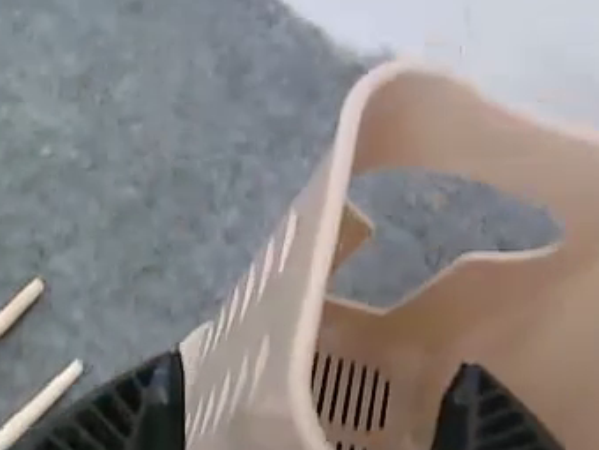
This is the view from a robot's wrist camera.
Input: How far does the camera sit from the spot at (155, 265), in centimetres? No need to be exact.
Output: The camera is separated from the spot at (155, 265) by 28 centimetres.
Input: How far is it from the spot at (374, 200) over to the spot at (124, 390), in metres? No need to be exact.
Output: Going straight from the spot at (374, 200) to the spot at (124, 390) covers 0.21 metres.
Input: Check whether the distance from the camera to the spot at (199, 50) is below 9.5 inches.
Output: no
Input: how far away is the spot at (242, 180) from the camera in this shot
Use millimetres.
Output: The estimated depth of the spot at (242, 180) from the camera is 302 millimetres.
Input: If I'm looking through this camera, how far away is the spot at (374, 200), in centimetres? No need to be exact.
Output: The depth of the spot at (374, 200) is 32 centimetres.
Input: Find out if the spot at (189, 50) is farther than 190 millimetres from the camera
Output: yes
